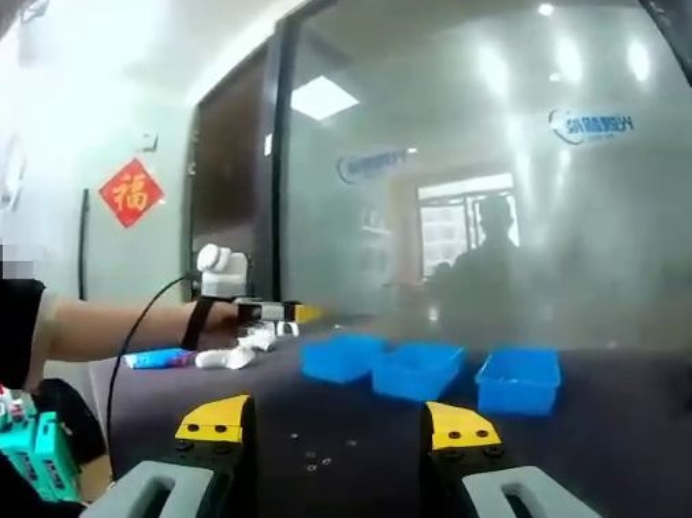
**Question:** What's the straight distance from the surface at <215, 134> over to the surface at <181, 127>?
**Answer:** 34.5 cm.

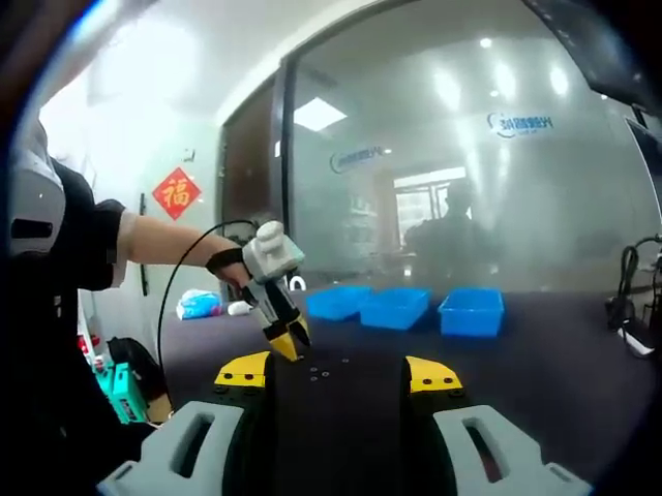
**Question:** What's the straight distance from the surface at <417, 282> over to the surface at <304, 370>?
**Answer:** 52.9 cm.

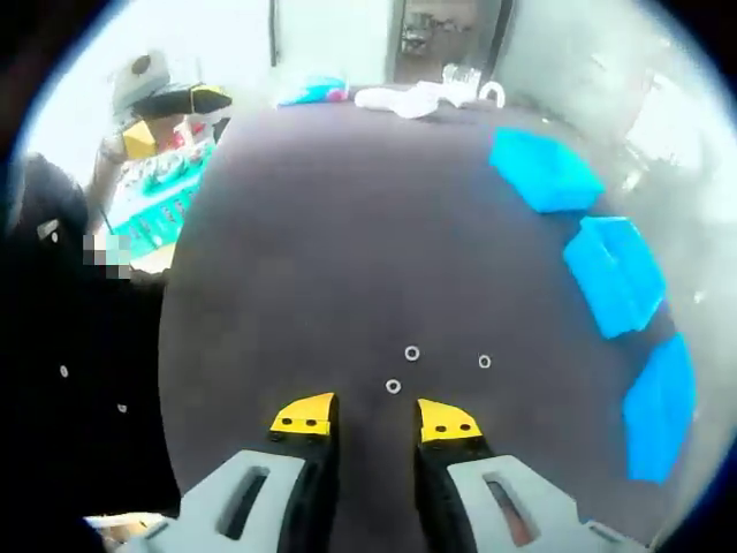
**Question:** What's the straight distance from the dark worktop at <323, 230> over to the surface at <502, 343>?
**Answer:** 16.6 cm.

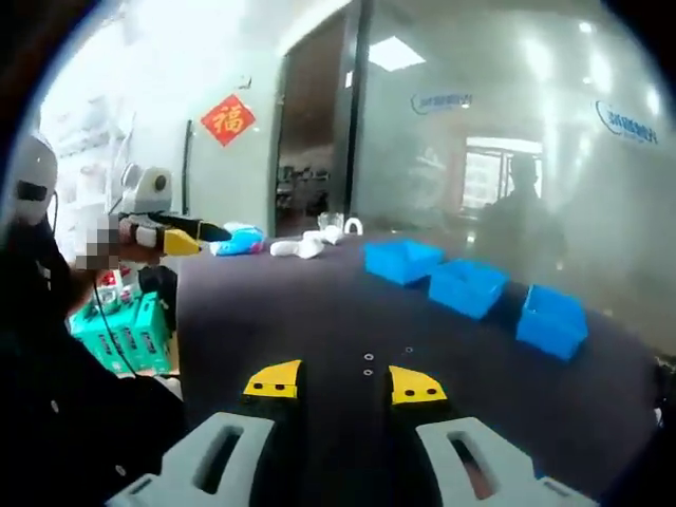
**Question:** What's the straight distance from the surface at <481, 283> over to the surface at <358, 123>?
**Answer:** 82.4 cm.

